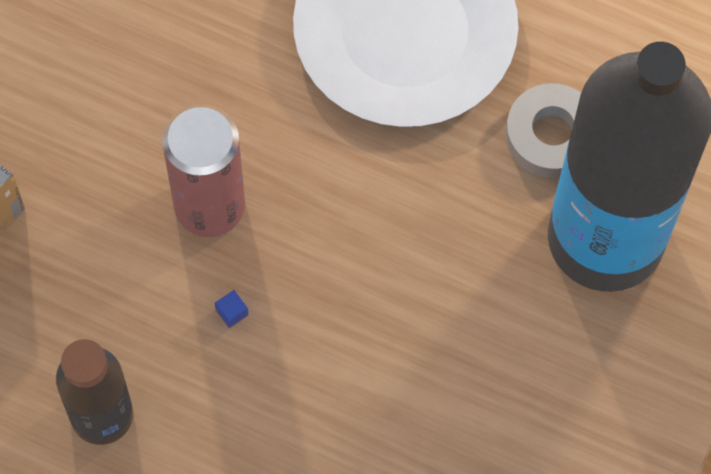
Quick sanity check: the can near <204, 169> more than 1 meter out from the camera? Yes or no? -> yes
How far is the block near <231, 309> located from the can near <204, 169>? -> 0.13 meters or so.
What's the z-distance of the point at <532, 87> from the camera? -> The point at <532, 87> sits about 1.77 meters away.
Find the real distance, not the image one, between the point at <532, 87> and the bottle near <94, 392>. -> It's about 0.42 meters.
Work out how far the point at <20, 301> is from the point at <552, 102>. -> Approximately 0.42 meters.
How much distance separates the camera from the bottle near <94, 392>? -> Somewhere near 1.60 meters.
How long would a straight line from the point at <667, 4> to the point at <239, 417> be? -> About 0.46 meters apart.
